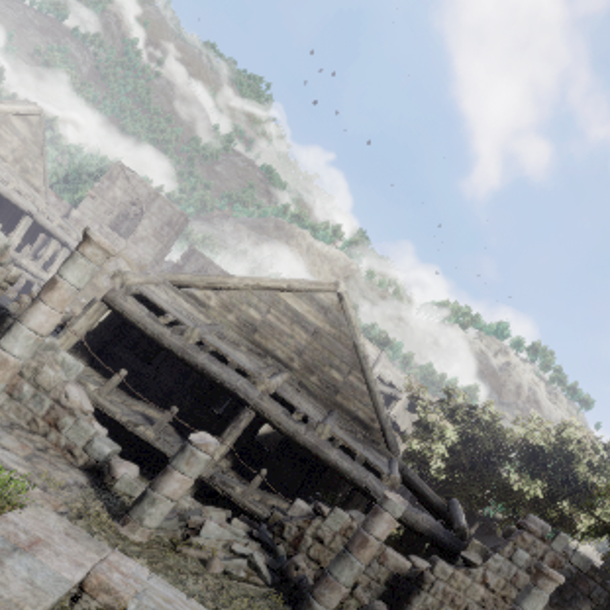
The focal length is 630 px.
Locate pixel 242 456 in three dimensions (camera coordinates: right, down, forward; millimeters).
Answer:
(-1738, 4465, 18071)

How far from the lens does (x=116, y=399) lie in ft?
53.7

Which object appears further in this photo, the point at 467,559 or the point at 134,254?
the point at 134,254

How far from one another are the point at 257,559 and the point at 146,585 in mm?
3697

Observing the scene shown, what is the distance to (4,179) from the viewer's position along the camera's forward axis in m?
30.0

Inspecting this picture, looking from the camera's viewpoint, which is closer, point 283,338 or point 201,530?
point 201,530

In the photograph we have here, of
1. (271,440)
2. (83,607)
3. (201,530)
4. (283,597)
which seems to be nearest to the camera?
(83,607)

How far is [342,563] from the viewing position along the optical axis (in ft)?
35.2

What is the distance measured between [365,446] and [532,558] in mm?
5738

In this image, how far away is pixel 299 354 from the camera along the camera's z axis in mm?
18874

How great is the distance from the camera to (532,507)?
87.3 feet

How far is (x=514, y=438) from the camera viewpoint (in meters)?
27.1

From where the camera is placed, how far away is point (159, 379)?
18420 mm

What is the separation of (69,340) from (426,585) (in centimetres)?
1045

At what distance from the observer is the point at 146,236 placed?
49.0 m

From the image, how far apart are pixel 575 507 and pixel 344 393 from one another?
47.9 feet

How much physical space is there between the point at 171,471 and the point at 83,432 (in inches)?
137

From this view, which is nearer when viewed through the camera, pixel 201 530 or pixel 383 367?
pixel 201 530

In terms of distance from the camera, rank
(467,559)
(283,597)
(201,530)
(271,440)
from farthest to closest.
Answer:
1. (271,440)
2. (467,559)
3. (201,530)
4. (283,597)

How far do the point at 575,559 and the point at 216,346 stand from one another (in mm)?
10412

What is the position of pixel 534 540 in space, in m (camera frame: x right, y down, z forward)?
(5.45, 5.59, 13.58)

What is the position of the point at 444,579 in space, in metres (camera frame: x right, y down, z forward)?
(3.18, 6.31, 13.24)

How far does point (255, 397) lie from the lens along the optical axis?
16056 mm
